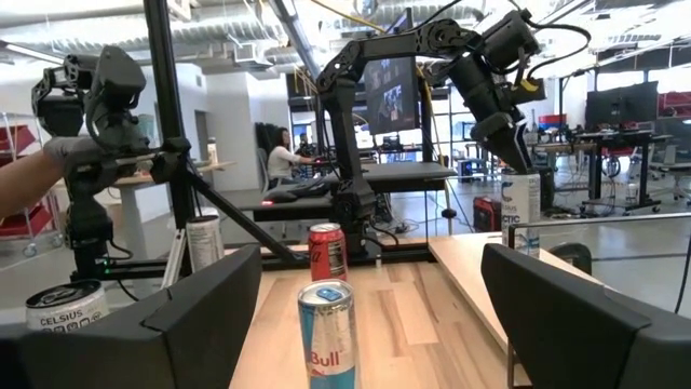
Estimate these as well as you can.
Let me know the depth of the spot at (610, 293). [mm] 72
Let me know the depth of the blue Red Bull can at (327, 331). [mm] 311
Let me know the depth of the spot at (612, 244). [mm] 3204
